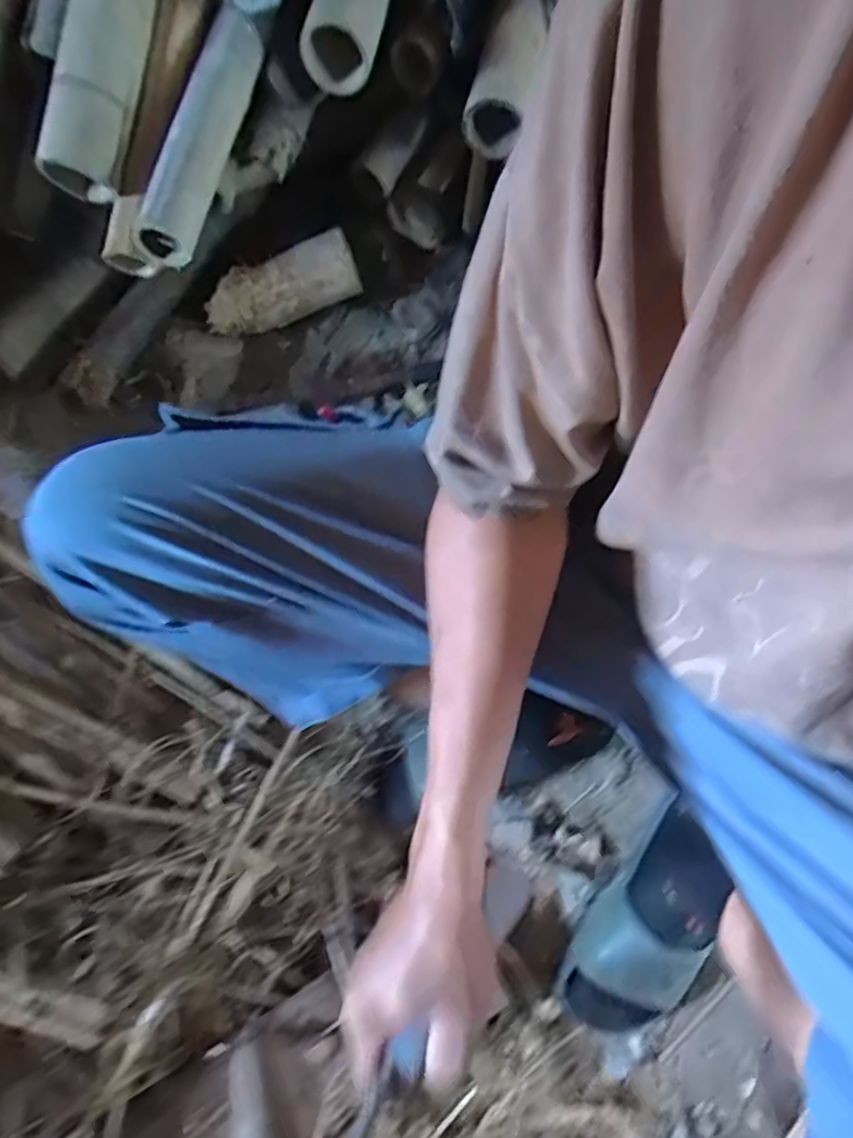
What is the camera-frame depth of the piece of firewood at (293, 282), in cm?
83.3
